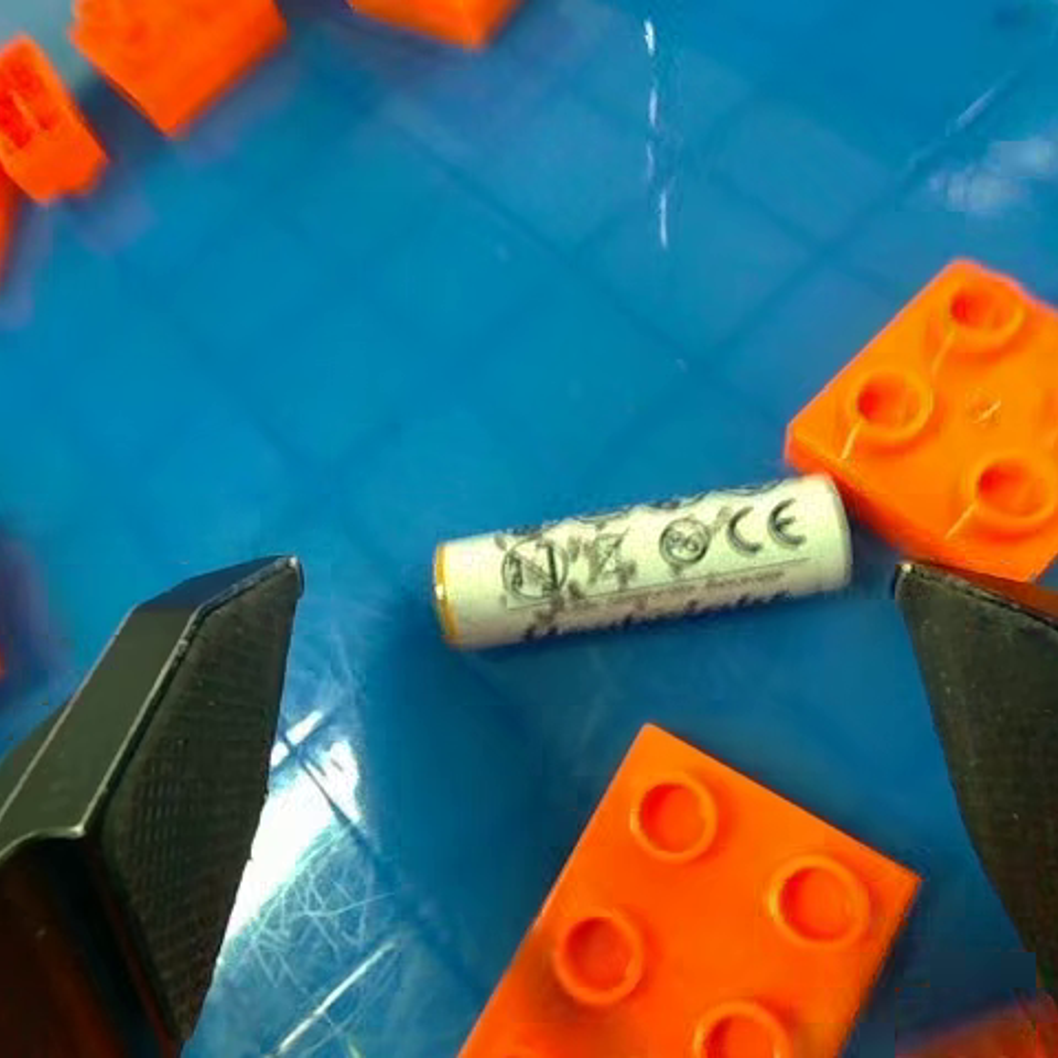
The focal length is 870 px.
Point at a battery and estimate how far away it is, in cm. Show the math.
Pixel: (724, 549)
Opposite edges: (437, 599), (848, 527)
Span in the image = √((848 − 437)² + (599 − 527)²) = 417 px
Physical span ≈ 4.8 cm
Distance from the camera = focal length × physical span ÷ span in the image = 870 × 4.8 ÷ 417 = 10.0 cm
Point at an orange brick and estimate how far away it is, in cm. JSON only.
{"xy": [715, 924], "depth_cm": 8.6}
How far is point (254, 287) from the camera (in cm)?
14.5
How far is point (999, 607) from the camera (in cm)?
7.8
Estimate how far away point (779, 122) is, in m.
0.135
